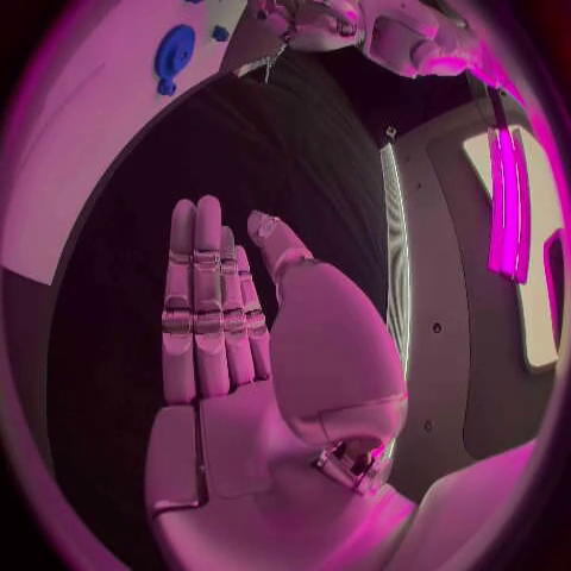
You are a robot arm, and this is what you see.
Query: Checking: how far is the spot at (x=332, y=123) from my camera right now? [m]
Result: I'd estimate 1.14 meters.
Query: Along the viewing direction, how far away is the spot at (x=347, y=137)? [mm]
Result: I'd say 1261 millimeters.
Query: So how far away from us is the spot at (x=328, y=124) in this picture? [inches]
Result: That's 44 inches.
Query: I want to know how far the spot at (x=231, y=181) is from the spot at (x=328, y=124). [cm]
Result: Roughly 110 centimeters in a straight line.
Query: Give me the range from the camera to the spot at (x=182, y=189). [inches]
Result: 21 inches, roughly.
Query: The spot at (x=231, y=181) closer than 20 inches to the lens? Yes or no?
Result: No
